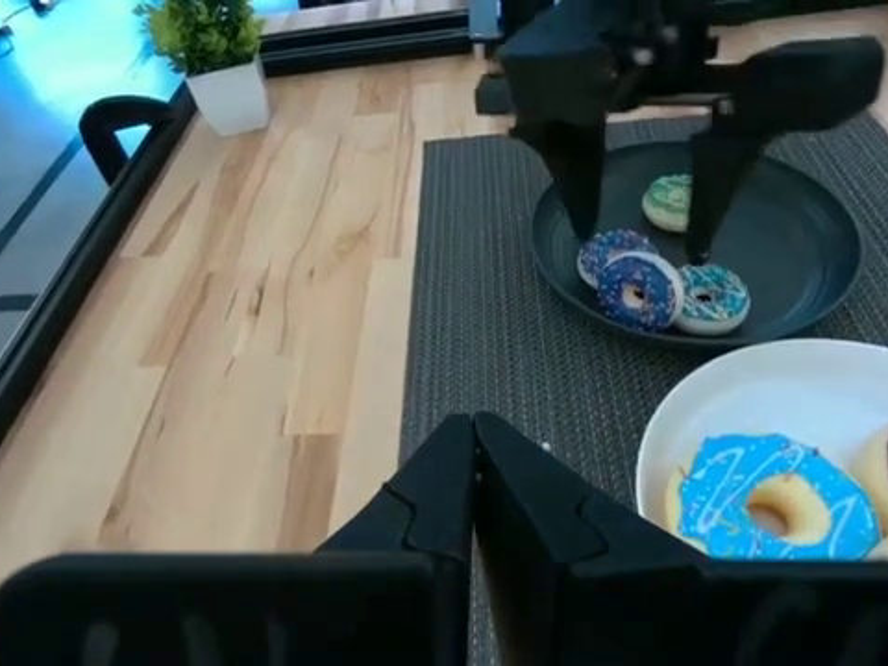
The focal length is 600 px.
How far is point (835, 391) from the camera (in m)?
0.30
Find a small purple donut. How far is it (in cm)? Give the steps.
Location: (641, 285)
Opposite edges: (598, 291), (683, 291)
Size in the image = 683 - 598 = 85 px
True size ~ 4.6 cm
Distance = focal length * true size / size in the image = 600 * 4.6 / 85 = 32.5 cm
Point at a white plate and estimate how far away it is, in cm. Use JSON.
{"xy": [809, 389], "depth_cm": 30.8}
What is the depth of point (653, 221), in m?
0.41
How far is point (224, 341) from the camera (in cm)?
41.0
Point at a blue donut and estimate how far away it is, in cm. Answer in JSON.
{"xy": [742, 461], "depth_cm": 26.4}
